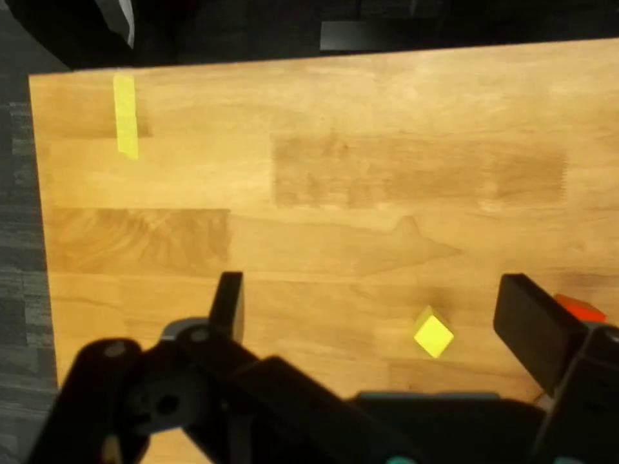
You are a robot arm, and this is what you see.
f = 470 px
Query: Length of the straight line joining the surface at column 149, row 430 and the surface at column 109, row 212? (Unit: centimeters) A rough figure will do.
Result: 45 cm
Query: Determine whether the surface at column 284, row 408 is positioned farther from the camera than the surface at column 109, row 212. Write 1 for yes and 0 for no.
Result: 0
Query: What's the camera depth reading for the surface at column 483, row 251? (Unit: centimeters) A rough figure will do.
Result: 46 cm
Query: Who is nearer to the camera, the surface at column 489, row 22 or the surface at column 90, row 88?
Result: the surface at column 90, row 88
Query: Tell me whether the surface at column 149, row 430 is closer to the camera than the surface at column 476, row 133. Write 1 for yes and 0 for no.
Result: 1
